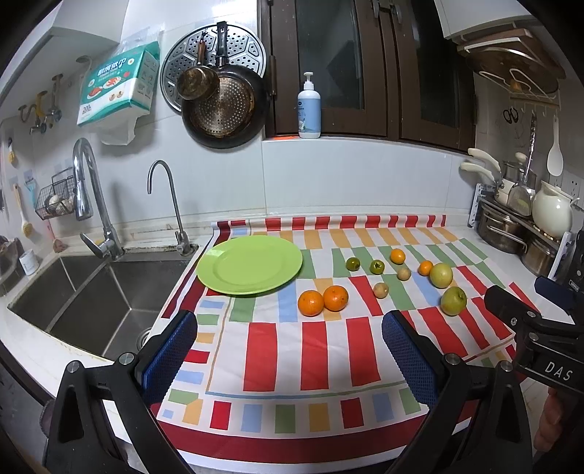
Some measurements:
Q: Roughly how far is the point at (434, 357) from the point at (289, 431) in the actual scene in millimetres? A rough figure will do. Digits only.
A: 202
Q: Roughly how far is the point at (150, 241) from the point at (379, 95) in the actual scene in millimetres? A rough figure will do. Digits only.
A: 836
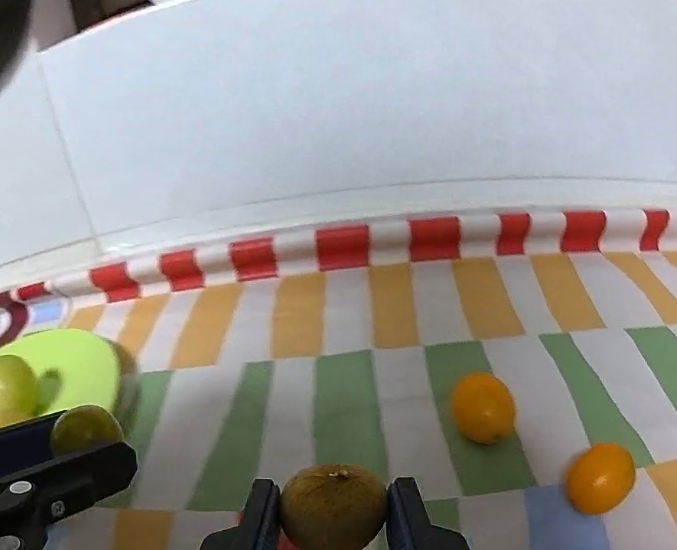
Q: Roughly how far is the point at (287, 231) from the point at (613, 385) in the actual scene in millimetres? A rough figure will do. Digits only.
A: 268
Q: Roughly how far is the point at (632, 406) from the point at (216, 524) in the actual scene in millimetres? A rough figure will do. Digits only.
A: 237
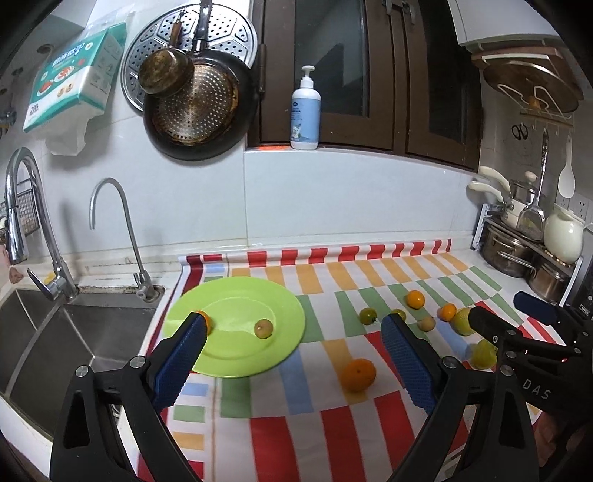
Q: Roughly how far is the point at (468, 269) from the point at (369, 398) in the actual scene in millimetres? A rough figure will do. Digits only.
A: 470
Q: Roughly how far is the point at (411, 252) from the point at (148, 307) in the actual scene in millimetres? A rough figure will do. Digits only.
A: 642
